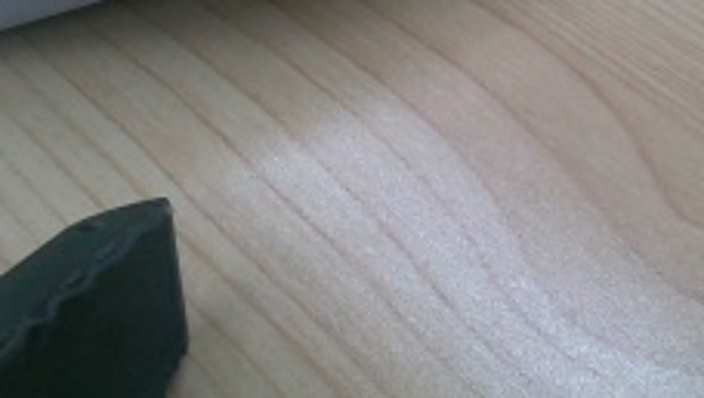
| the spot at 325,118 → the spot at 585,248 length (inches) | 2 |
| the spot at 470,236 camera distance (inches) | 4 |
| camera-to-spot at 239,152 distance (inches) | 4 |
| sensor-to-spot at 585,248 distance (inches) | 4 |
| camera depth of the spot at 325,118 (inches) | 4 |
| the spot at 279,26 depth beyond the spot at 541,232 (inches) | 1 |
